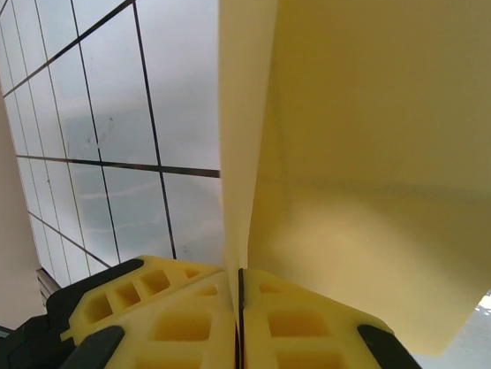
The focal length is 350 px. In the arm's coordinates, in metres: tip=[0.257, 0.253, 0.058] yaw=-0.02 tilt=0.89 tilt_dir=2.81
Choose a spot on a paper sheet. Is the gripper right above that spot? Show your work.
Paper sheet: pixel (384, 207)
Going straight down, the gripper lands at: (341, 237)
Offset right in the picture ≈ 0.015 m
Offset up in the picture ≈ 0.014 m
Picture right, in the arm's axes = (cos(yaw), sin(yaw)) = (cos(-0.02), sin(-0.02)) = (1.000, -0.020)
Picture up, in the arm's axes = (-sin(yaw), cos(yaw)) = (0.020, 1.000)
Move = offset right × picture right + offset up × picture up = 0.015 × (1.000, -0.020) + 0.014 × (0.020, 1.000) = (0.015, 0.014) m
Target = tip + move = (0.257, 0.253) + (0.015, 0.014) = (0.272, 0.267) m
Length of the move = √(0.015² + 0.014²) = 0.021 m
Lined up (within 0.02 m)? 0.021 ≥ 0.02, so no
